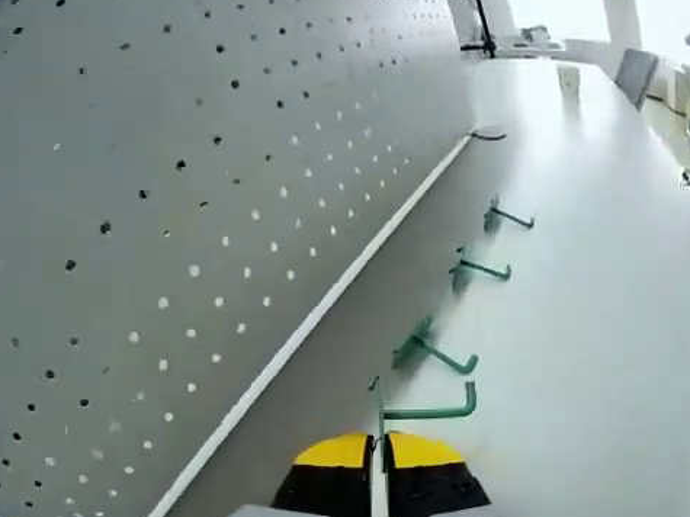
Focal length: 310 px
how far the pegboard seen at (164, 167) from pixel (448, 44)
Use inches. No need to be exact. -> 16 inches
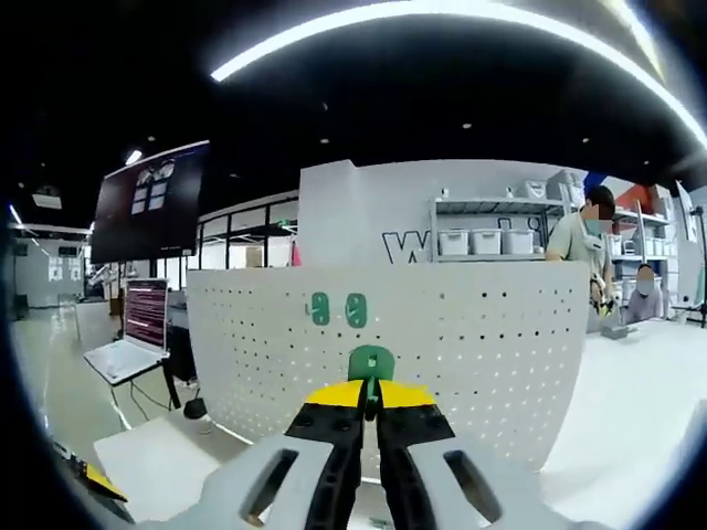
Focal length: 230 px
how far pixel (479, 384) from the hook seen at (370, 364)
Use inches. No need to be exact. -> 8 inches
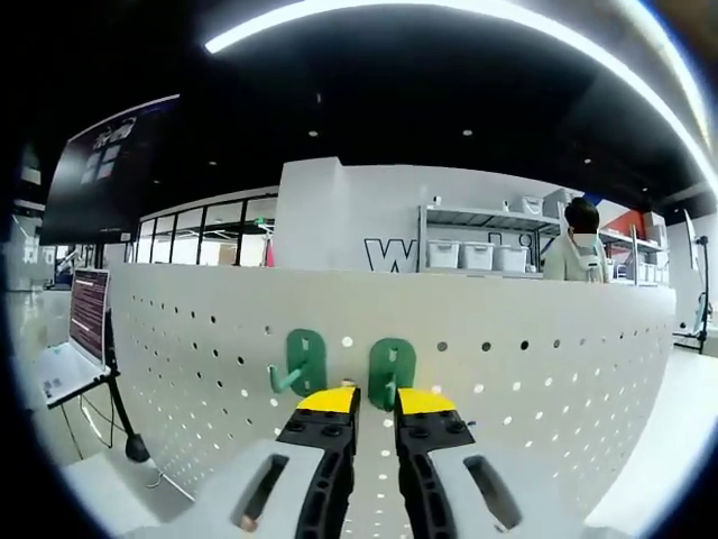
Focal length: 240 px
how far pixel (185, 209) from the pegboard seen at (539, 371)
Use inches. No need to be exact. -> 216 inches
